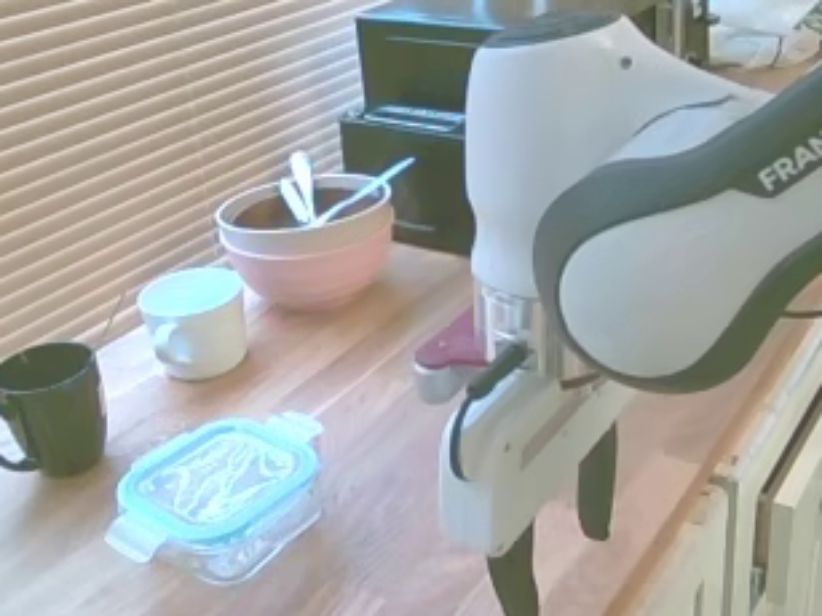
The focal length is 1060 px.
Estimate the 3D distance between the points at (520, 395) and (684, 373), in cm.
14.1
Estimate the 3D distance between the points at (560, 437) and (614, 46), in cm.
21.5
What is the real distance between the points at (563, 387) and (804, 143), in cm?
23.4
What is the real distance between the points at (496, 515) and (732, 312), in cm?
19.1
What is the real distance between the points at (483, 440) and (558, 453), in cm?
7.3
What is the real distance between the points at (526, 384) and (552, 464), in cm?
5.6
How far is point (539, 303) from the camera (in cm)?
53.1
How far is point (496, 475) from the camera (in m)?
0.52
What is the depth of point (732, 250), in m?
0.39
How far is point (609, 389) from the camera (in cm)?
62.5
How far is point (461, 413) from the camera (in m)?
0.51
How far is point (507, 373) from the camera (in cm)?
53.5
